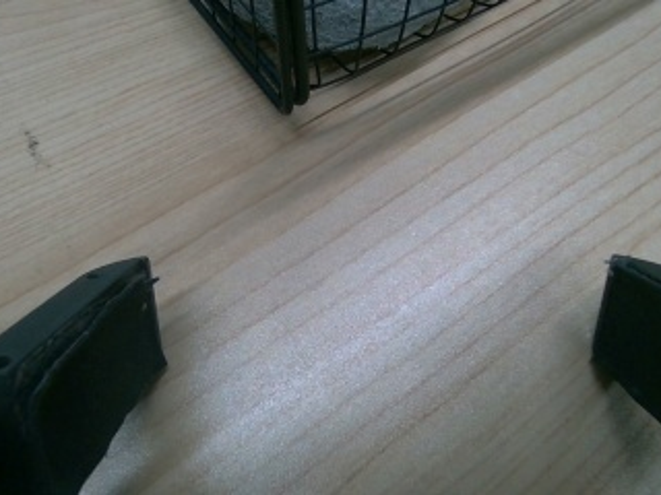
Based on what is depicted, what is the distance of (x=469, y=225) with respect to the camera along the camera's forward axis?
4.41 inches

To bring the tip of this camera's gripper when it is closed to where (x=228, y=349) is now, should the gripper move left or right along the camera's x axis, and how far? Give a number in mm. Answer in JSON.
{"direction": "left", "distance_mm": 32}

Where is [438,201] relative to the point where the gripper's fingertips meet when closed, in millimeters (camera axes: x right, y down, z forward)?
(19, -19, 2)

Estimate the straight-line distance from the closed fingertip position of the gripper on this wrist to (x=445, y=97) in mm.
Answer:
60

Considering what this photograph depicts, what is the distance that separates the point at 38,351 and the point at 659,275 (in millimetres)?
93

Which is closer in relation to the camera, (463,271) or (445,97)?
(463,271)

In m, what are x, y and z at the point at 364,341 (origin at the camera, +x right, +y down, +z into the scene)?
(0.008, 0.021, 0.099)

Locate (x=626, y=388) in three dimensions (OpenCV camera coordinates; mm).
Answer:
(54, 26, 81)

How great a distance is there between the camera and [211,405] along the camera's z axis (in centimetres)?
9.3

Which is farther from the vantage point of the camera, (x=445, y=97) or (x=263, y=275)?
(x=445, y=97)

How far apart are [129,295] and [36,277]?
0.050 m

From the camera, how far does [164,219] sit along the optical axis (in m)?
0.113

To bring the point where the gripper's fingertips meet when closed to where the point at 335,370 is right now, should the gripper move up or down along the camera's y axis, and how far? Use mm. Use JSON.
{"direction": "down", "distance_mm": 19}

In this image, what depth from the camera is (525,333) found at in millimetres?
100

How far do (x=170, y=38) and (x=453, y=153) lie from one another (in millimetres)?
97

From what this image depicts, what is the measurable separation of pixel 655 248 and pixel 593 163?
2.7 cm

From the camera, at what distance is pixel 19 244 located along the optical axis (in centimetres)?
11.0

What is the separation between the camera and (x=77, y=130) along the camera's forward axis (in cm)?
12.6

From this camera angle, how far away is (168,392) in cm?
9.4

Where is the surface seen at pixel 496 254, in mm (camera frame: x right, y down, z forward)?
(40, 2, 108)

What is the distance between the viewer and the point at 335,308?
0.102 metres

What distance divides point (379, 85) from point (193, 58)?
5.9cm

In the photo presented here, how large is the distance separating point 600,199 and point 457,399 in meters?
0.065

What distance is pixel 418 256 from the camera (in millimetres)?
108
